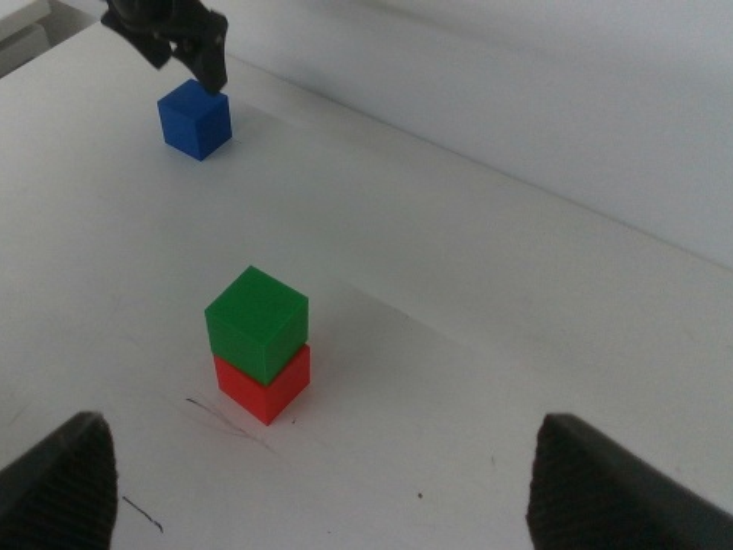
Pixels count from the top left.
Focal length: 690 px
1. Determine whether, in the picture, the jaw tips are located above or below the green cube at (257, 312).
below
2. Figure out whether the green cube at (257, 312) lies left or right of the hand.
left
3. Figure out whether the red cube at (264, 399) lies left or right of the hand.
left
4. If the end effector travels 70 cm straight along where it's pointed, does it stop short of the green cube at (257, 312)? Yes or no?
no
